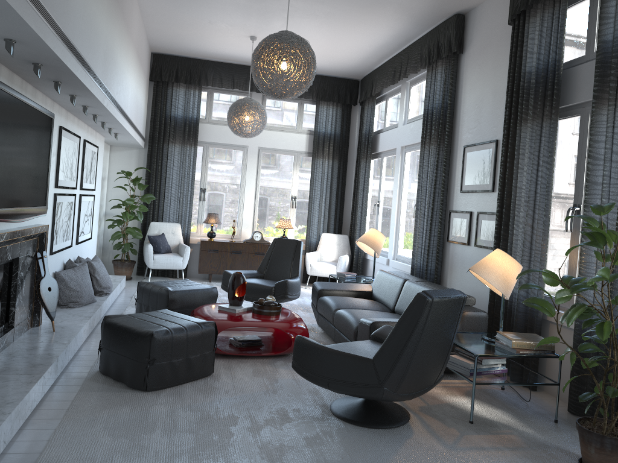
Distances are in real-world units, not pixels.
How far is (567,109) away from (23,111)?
3.68 metres

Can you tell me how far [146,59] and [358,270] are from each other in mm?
4232

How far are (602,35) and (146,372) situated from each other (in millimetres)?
3559

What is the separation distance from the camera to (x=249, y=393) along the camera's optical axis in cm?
337

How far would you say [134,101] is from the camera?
6256 millimetres

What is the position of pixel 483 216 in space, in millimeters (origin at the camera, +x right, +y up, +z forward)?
(1582, -60, 4842)

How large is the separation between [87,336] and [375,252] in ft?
10.4

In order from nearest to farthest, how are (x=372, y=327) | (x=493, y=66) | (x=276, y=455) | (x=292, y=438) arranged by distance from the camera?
(x=276, y=455), (x=292, y=438), (x=372, y=327), (x=493, y=66)

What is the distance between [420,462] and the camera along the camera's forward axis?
2607mm

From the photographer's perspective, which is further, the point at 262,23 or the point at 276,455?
the point at 262,23

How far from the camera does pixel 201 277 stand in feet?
26.9

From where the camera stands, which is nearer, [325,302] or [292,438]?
[292,438]

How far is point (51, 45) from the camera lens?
2647 mm

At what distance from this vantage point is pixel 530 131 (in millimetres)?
4055

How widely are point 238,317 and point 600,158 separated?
2.79 metres

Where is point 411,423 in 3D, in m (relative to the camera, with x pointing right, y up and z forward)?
(0.59, -1.23, 3.07)

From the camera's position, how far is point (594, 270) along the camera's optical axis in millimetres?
3385

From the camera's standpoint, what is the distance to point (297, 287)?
567 centimetres

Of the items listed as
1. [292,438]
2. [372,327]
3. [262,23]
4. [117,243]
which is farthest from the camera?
[117,243]

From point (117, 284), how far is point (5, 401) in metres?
3.63

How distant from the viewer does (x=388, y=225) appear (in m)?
7.34

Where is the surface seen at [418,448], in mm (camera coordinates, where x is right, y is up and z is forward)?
(566, -1231, 2762)
